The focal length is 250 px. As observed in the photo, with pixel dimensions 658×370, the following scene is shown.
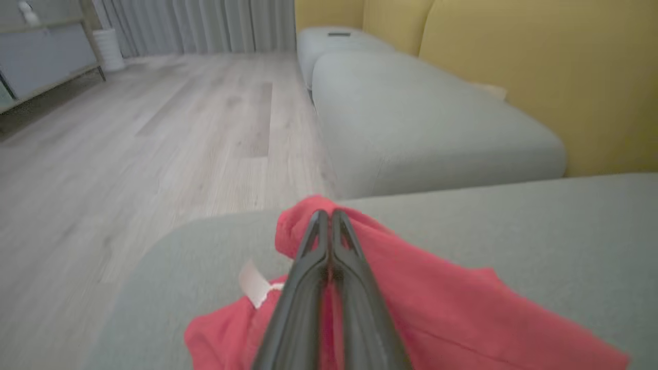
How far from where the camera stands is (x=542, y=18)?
71.8 centimetres

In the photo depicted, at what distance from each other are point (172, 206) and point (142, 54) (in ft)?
10.51

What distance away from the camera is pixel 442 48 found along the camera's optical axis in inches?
47.41

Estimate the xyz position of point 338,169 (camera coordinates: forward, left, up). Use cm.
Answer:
(81.2, -3.1, 8.6)

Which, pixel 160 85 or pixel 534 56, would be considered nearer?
pixel 534 56

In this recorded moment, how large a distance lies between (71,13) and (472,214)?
11.566 feet

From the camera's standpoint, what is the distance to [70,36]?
174.3 cm

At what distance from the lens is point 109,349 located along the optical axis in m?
0.23

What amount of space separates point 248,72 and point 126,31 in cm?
181.0

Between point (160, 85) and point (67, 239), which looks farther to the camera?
point (160, 85)

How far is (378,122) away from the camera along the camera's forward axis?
65.9 centimetres

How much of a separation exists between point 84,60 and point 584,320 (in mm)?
3009

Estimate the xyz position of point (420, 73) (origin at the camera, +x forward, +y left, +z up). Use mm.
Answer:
(986, -363, 490)

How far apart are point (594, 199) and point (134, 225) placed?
119.6 cm

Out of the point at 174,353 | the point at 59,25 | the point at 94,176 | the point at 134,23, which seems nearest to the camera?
the point at 174,353

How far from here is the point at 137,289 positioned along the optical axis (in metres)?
0.29

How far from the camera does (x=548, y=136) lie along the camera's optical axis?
64.9 cm

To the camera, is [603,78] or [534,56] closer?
[603,78]

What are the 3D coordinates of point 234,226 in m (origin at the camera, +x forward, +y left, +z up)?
(0.360, 0.136, -0.044)

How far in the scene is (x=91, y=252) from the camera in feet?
2.49

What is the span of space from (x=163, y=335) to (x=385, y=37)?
6.990 feet

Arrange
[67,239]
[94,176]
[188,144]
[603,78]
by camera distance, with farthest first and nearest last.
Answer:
1. [188,144]
2. [94,176]
3. [67,239]
4. [603,78]

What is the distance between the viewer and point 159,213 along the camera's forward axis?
2.939 feet
